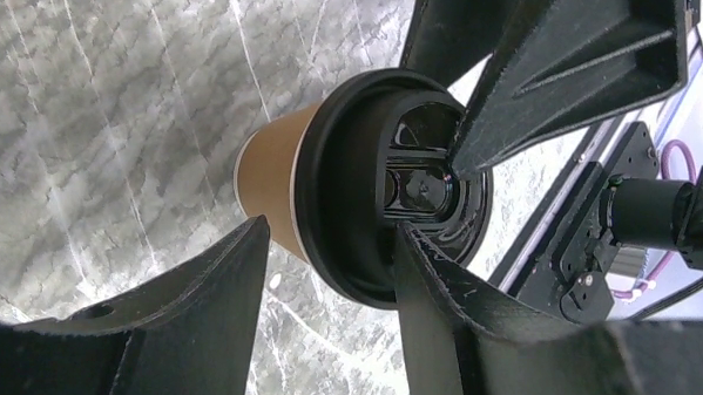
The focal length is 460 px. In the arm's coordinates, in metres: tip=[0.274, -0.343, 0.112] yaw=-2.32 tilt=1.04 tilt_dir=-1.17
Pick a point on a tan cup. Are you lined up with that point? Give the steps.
Tan cup: pixel (266, 164)
Spot straight below the gripper: (317, 226)
Error right in the picture ~ 0.000 m
Error up in the picture ~ 0.022 m
Picture right, in the arm's axes = (cos(yaw), sin(yaw)) = (cos(-2.32), sin(-2.32)) = (-0.681, -0.732)
Picture up, in the arm's axes = (-sin(yaw), cos(yaw)) = (0.732, -0.681)
Move = error right * picture right + error up * picture up = 0.000 * (-0.681, -0.732) + 0.022 * (0.732, -0.681) = (0.016, -0.015) m
Target = tip + move = (0.274, -0.343) + (0.016, -0.015) = (0.290, -0.358) m
Distance to move = sqrt(0.016**2 + (-0.015)**2) = 0.022 m
Lined up (within 0.02 m)? 0.022 >= 0.02, so no
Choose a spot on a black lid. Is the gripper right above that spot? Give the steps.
Black lid: pixel (373, 171)
Spot straight below the gripper: (317, 226)
Error right in the picture ~ 0.011 m
Error up in the picture ~ 0.018 m
Picture right, in the arm's axes = (cos(yaw), sin(yaw)) = (cos(-2.32), sin(-2.32)) = (-0.681, -0.732)
Picture up, in the arm's axes = (-sin(yaw), cos(yaw)) = (0.732, -0.681)
Move = error right * picture right + error up * picture up = 0.011 * (-0.681, -0.732) + 0.018 * (0.732, -0.681) = (0.006, -0.020) m
Target = tip + move = (0.274, -0.343) + (0.006, -0.020) = (0.280, -0.363) m
Distance to move = sqrt(0.006**2 + (-0.020)**2) = 0.021 m
Lined up (within 0.02 m)? 0.021 >= 0.02, so no
